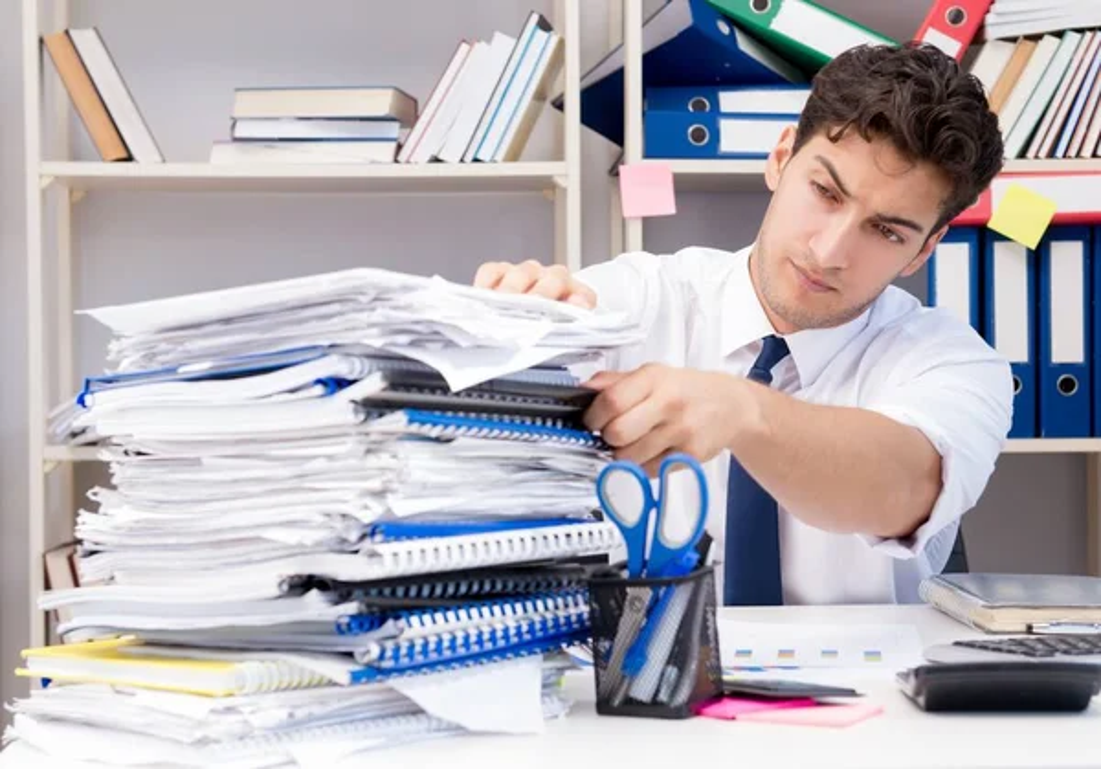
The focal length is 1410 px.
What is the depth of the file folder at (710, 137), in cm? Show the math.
Endpoints: (644, 124), (794, 124)
Real size ≈ 26.3 cm
Size in pixels = 794 - 644 = 150 px
Distance from the camera = focal length × real size / size in pixels = 1410 × 26.3 / 150 = 247.2 cm
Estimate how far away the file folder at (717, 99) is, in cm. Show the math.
Endpoints: (645, 100), (806, 100)
Real size ≈ 28.3 cm
Size in pixels = 806 - 645 = 161 px
Distance from the camera = focal length × real size / size in pixels = 1410 × 28.3 / 161 = 247.8 cm
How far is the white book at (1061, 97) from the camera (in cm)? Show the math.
Endpoints: (1100, 31), (1034, 158)
Real size ≈ 25.1 cm
Size in pixels = √((1100 - 1034)² + (158 - 31)²) = 143 px
Distance from the camera = focal length × real size / size in pixels = 1410 × 25.1 / 143 = 247.5 cm
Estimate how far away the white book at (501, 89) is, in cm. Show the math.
Endpoints: (543, 16), (472, 161)
Real size ≈ 28.0 cm
Size in pixels = √((543 - 472)² + (161 - 16)²) = 161 px
Distance from the camera = focal length × real size / size in pixels = 1410 × 28.0 / 161 = 245.2 cm
